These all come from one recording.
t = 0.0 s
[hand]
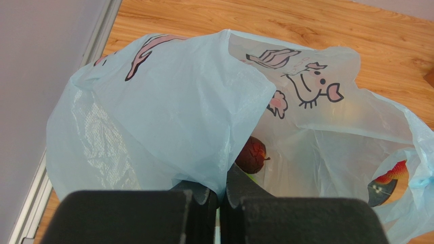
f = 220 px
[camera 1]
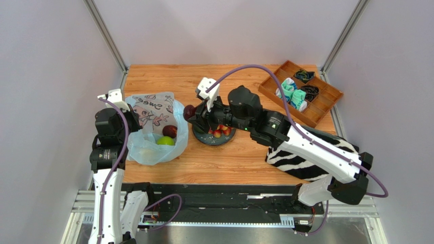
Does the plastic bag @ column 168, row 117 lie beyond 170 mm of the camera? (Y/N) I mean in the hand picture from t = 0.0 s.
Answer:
N.
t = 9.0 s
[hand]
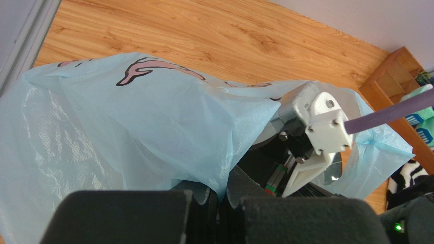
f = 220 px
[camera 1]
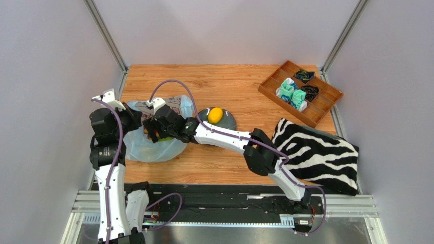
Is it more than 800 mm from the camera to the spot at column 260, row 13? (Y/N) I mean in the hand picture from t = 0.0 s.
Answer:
N.
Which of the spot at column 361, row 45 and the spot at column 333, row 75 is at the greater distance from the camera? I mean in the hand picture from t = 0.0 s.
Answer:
The spot at column 361, row 45.
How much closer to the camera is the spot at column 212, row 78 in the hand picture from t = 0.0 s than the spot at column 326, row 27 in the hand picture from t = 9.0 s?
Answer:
549 mm.
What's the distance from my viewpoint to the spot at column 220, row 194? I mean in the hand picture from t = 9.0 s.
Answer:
About 89 mm.
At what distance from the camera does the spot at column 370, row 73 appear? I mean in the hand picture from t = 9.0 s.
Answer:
About 675 mm.
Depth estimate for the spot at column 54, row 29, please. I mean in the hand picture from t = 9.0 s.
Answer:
About 382 mm.
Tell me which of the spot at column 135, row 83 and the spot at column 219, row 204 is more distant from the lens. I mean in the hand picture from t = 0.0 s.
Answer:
The spot at column 135, row 83.
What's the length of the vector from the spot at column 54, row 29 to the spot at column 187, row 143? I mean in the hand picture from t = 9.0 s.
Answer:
About 433 mm.
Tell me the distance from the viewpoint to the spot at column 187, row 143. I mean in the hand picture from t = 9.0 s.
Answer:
About 98 mm.
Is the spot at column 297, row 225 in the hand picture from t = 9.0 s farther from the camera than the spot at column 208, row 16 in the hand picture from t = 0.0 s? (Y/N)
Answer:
N.
